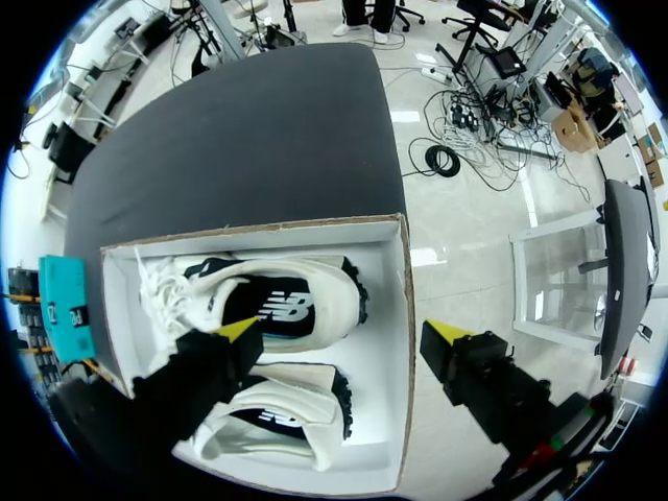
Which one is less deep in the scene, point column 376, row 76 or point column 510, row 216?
point column 376, row 76
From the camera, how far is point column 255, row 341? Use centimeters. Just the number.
9.2
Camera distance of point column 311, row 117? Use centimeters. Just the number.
27.1
